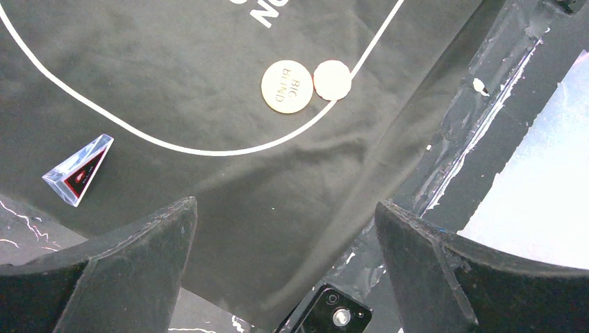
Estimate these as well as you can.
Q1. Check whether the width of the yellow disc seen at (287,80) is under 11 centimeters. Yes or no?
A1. Yes.

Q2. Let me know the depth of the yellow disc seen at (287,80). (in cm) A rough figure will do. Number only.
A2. 29

